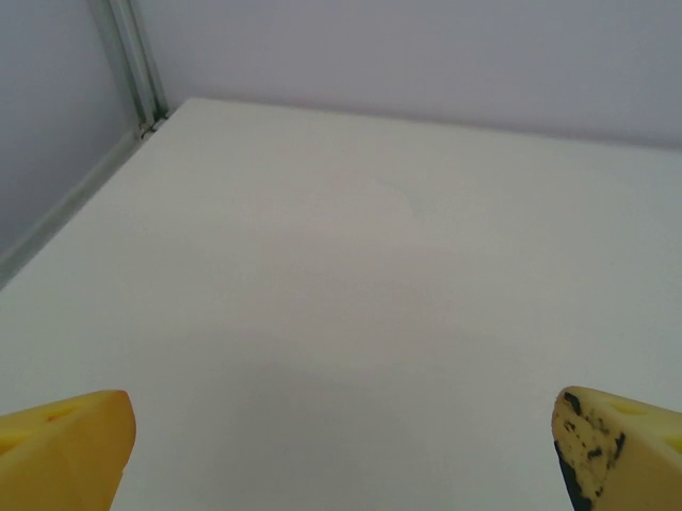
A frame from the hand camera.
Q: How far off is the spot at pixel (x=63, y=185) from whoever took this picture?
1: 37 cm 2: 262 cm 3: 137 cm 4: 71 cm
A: 1
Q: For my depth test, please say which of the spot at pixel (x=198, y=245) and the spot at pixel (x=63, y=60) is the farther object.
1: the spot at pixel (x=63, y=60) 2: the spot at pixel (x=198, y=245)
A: 1
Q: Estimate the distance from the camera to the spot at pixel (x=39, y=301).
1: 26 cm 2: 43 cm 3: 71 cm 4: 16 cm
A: 1
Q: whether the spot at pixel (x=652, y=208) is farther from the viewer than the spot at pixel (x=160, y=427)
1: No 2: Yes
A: 2
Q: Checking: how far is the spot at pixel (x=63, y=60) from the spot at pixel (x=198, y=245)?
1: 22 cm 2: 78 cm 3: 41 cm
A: 1
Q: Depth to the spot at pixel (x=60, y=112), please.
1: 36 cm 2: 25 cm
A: 1
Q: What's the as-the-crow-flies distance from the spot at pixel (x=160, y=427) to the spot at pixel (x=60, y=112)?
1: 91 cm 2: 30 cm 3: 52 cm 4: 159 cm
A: 2
